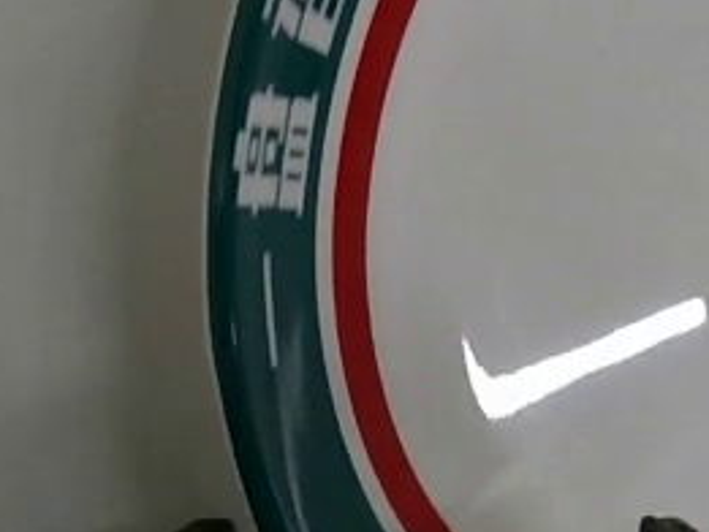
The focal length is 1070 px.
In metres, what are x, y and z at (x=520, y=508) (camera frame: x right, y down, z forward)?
(0.025, 0.037, 0.158)

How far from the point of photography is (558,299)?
0.503 feet

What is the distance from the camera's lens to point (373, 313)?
140mm

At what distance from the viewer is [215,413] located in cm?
14.4

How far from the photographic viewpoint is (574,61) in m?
0.146

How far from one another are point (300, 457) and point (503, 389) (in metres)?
0.036

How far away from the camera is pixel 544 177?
14.8cm

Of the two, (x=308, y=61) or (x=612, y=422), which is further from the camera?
(x=612, y=422)

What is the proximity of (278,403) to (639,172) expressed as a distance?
65 millimetres

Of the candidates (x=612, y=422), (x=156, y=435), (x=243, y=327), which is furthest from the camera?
(x=612, y=422)

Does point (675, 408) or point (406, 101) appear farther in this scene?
point (675, 408)

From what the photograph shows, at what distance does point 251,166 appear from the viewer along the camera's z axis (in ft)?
0.386

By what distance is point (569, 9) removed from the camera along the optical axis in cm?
14.4

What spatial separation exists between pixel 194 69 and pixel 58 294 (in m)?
0.032

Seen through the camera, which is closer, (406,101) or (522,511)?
(406,101)

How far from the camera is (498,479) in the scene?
15.5 centimetres

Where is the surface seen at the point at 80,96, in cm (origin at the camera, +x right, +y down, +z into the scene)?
(-3.1, -1.9, 13.1)

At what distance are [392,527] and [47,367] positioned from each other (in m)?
0.049

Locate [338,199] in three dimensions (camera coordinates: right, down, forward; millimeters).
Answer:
(-2, -8, 132)

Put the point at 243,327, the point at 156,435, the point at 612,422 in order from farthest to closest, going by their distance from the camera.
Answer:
the point at 612,422 → the point at 156,435 → the point at 243,327

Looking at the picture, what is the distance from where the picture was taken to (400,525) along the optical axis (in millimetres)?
145

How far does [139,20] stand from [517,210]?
0.054 meters

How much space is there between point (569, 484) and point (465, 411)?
0.024 meters
